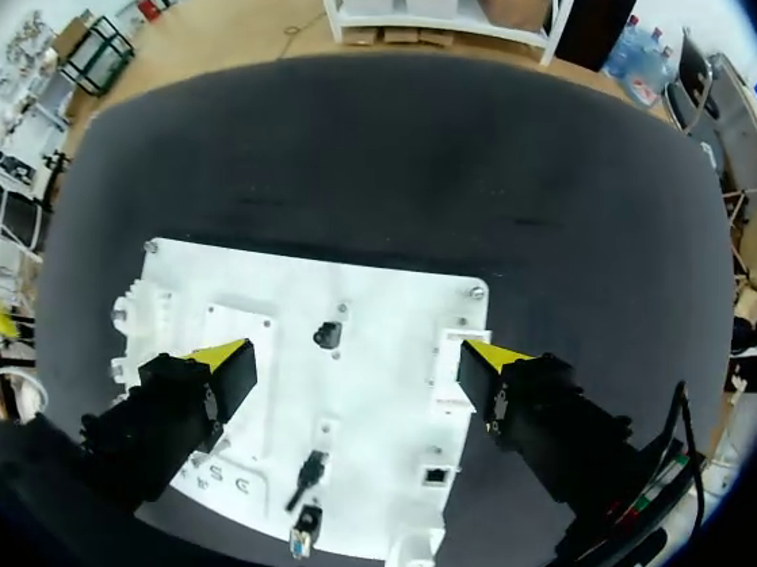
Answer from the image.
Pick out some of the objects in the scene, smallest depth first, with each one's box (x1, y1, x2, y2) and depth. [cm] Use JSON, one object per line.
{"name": "black cable connector", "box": [286, 451, 326, 513], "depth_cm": 13.1}
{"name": "brown cardboard box", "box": [418, 28, 455, 47], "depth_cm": 106.0}
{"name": "brown cardboard box", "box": [383, 27, 418, 43], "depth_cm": 110.6}
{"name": "brown cardboard box", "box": [343, 27, 378, 46], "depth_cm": 114.2}

